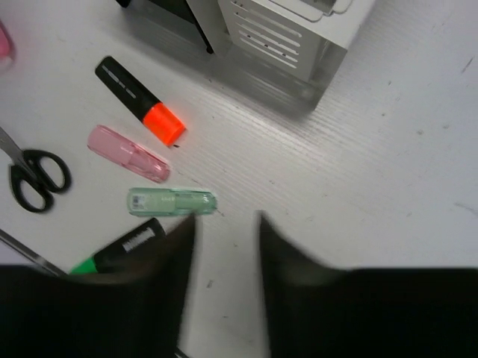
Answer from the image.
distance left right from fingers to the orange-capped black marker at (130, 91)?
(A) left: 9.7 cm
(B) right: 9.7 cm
A
